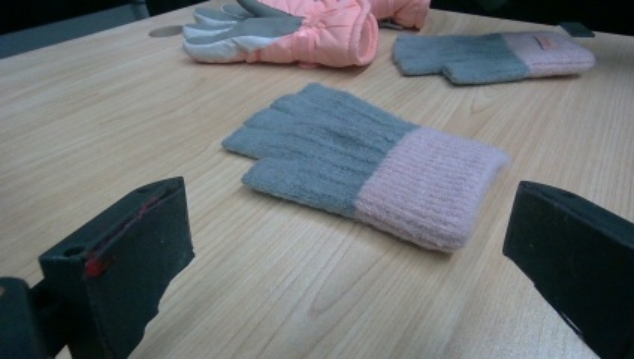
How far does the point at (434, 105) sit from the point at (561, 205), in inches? about 7.5 inches
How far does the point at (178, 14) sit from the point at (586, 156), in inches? about 20.7 inches
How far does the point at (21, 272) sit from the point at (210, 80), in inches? about 8.2 inches
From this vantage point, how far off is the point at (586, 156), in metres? about 0.195 metres
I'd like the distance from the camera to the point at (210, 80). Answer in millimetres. about 303 millimetres
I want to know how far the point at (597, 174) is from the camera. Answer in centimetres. about 18.2 centimetres
